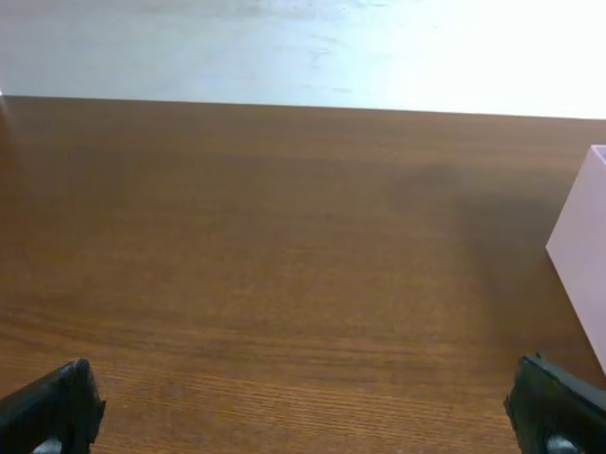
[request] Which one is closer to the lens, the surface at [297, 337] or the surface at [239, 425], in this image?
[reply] the surface at [239, 425]
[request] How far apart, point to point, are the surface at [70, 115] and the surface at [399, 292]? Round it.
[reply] ~0.51 metres
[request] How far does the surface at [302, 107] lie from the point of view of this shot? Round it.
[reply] ~0.59 metres
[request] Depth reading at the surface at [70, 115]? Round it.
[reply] ~0.58 metres
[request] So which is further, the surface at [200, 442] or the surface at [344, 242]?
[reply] the surface at [344, 242]
